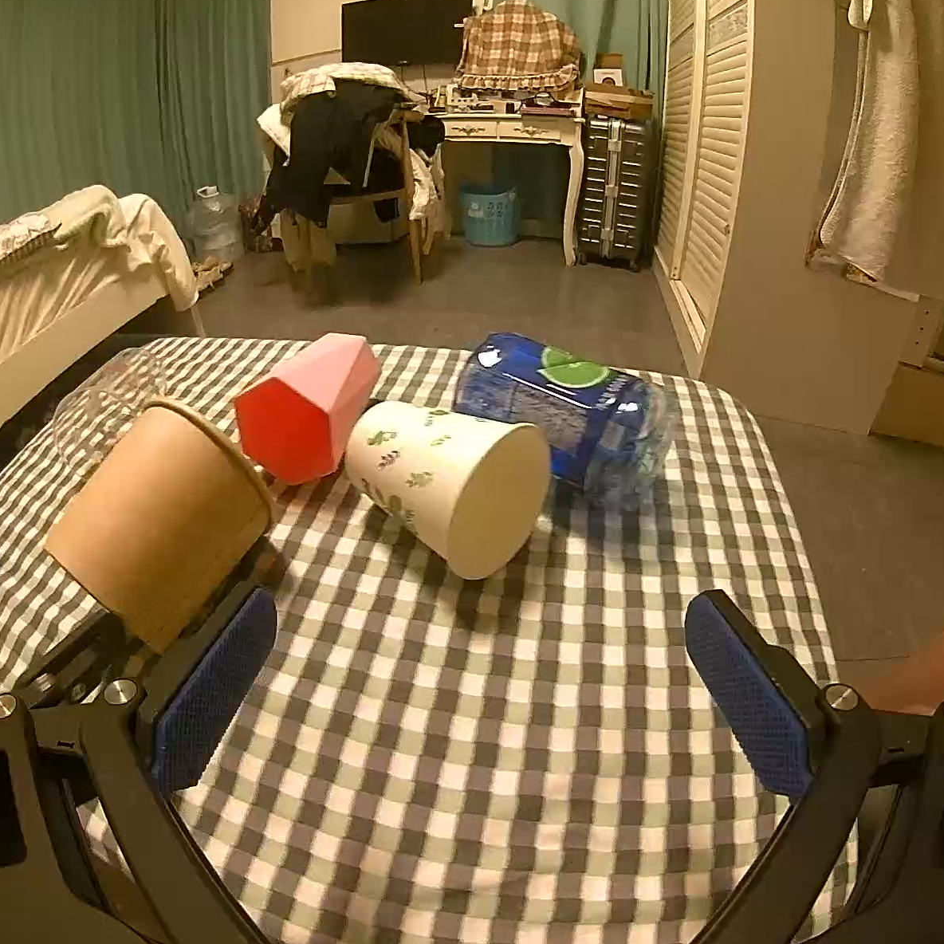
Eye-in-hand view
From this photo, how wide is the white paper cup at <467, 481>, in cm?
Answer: 6.0
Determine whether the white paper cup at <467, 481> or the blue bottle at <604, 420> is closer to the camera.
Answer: white paper cup
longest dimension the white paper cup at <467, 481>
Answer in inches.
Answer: 3.7
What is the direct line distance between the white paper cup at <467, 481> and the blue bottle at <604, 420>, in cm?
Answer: 7.4
